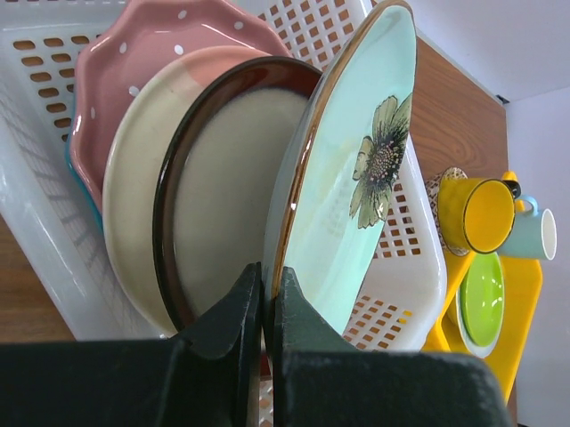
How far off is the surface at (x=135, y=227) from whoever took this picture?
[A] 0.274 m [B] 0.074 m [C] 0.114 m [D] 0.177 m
D
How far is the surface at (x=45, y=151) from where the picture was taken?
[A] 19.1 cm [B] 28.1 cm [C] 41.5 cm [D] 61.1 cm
A
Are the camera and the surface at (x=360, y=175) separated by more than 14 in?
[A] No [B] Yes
A
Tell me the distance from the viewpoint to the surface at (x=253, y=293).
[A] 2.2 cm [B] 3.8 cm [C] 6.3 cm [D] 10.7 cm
D
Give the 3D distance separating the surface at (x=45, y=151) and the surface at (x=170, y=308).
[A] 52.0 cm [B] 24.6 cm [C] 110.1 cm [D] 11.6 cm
D
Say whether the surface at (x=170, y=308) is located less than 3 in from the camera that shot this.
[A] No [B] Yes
A
